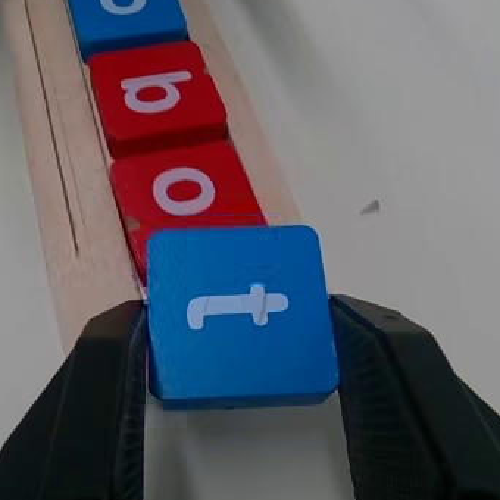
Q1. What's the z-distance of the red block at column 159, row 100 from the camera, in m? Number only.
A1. 0.149

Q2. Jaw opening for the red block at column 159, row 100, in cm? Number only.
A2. 3.1

